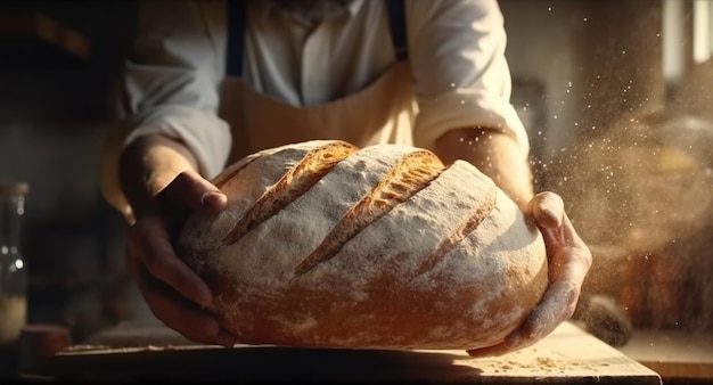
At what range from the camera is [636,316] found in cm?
64

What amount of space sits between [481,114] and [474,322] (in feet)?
0.57

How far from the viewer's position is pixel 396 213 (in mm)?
659

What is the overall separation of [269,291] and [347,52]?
32 cm

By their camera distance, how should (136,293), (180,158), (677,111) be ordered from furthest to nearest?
(136,293), (180,158), (677,111)

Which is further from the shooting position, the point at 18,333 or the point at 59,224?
the point at 59,224

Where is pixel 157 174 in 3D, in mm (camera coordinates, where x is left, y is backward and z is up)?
(186, -754, 17)

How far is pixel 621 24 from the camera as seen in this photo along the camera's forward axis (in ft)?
2.06

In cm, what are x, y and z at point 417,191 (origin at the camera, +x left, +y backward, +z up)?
(-5, -68, 0)

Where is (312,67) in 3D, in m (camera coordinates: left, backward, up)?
(0.05, -0.85, 0.13)

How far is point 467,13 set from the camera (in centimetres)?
74

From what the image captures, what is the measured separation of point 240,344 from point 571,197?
1.13ft

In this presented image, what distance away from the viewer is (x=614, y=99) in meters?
0.61

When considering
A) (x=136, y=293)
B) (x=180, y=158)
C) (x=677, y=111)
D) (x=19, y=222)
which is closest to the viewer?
(x=677, y=111)

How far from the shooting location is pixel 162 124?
832 mm

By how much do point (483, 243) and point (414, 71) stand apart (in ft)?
0.71

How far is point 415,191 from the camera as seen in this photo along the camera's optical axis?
682 millimetres

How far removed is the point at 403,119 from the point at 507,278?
0.22 meters

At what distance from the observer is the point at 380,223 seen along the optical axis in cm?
65

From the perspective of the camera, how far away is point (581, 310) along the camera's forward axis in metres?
0.65

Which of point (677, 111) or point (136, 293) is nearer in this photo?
point (677, 111)

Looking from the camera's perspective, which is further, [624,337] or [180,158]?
[180,158]

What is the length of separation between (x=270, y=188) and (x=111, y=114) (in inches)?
25.3
